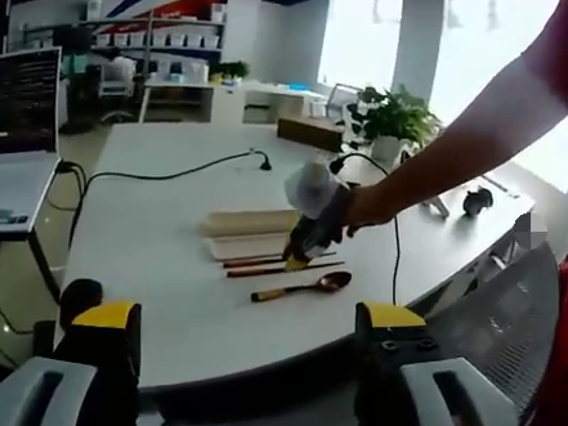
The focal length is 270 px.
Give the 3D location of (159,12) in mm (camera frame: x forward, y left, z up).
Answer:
(4309, 2700, 4375)

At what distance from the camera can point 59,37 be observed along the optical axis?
9.606 feet

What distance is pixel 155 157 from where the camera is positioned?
32.49 inches

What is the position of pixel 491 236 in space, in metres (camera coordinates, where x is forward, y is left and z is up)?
(0.755, -0.735, -0.107)

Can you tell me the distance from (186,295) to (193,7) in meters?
6.625

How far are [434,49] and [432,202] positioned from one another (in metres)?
2.885

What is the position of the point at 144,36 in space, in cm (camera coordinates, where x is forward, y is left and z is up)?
(440.1, 297.4, 376.1)

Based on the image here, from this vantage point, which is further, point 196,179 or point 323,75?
point 323,75

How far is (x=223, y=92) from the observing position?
3.656 m

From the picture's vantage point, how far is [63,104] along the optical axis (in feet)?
11.192

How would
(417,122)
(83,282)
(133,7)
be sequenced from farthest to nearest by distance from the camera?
(133,7) > (417,122) > (83,282)

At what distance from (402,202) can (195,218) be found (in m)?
0.424

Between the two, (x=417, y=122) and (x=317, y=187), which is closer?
(x=317, y=187)

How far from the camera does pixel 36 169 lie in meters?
0.382

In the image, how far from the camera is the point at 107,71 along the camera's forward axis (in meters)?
3.980

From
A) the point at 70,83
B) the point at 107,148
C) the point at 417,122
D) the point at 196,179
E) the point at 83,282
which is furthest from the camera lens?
the point at 70,83

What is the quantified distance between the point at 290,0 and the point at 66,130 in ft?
19.473

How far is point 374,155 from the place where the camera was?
1301 mm

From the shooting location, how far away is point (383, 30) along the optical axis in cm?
335.9

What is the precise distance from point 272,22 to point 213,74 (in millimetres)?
3088

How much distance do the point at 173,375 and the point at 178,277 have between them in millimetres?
180

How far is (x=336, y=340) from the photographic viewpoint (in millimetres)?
378

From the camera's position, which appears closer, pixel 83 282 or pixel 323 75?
pixel 83 282
